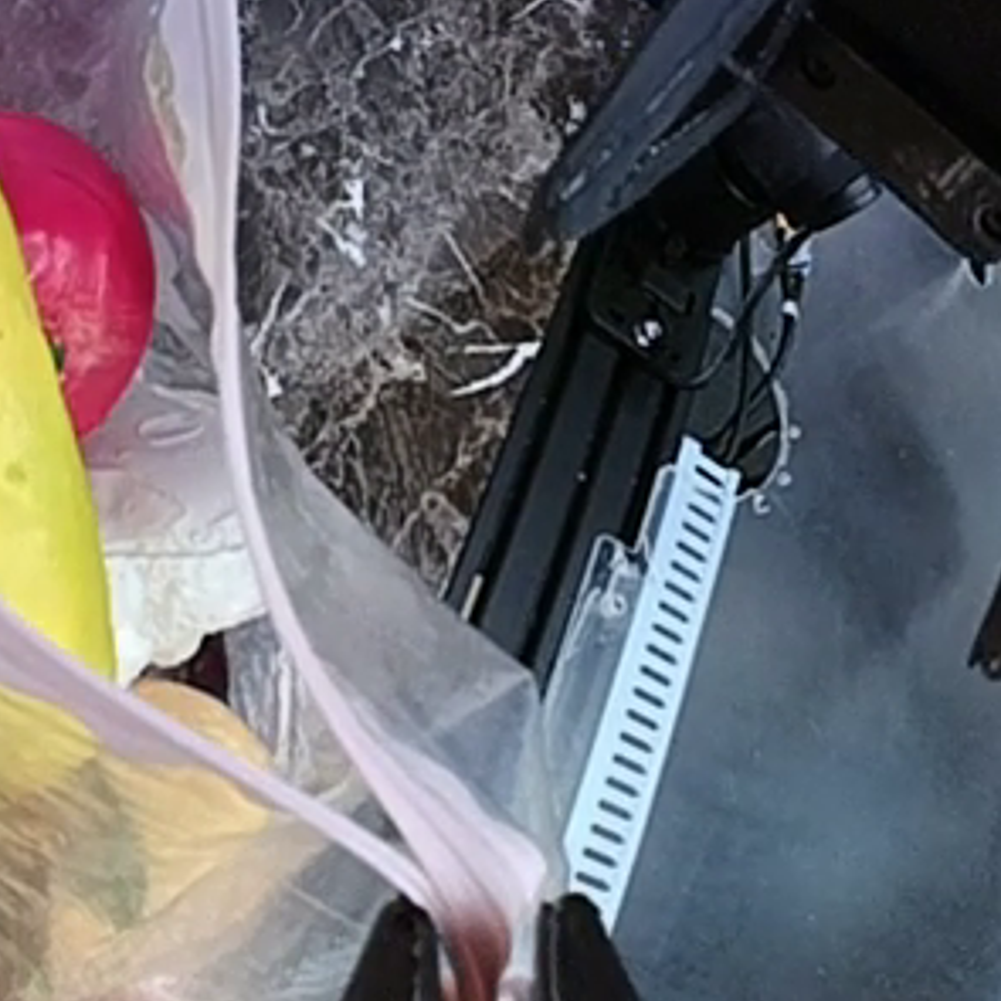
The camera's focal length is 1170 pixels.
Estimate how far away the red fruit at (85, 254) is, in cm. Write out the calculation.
Actual size ≈ 5.6 cm
Endpoints: (40, 121), (128, 381)
Size in the image = √((128 − 40)² + (381 − 121)²) = 274 px
Depth = focal length × actual size ÷ size in the image = 1170 × 5.6 ÷ 274 = 23.9 cm
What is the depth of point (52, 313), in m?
0.217
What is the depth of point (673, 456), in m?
0.558
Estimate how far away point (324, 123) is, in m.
0.526
